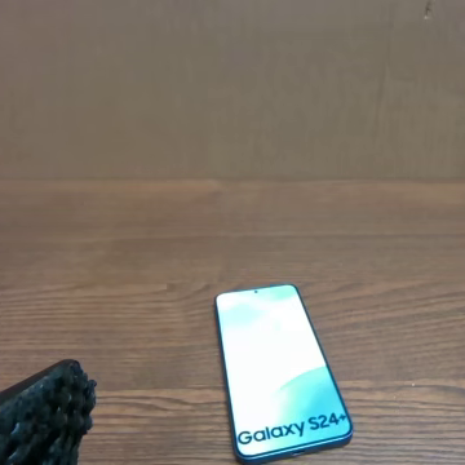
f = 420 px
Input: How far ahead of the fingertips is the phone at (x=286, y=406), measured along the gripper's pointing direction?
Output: 12.8cm
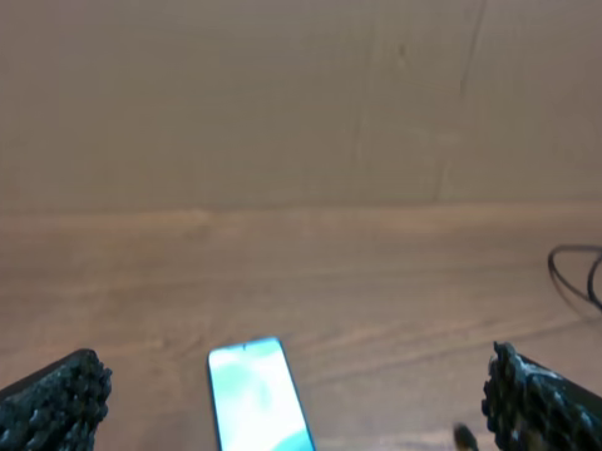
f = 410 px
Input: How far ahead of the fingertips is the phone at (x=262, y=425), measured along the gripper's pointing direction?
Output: 16.5cm
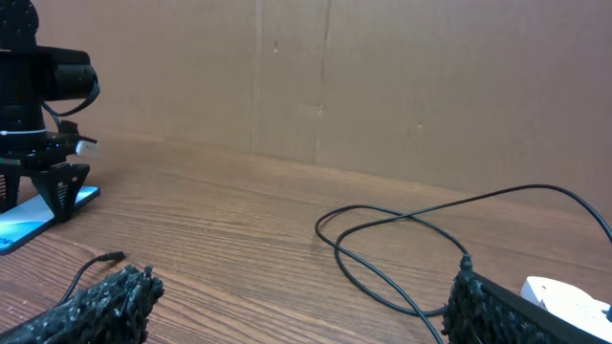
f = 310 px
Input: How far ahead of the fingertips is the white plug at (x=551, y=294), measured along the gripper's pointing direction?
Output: 16.9cm
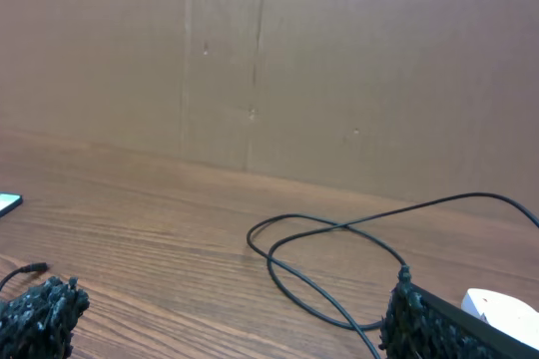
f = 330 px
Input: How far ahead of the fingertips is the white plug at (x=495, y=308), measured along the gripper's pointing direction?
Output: 16.8cm
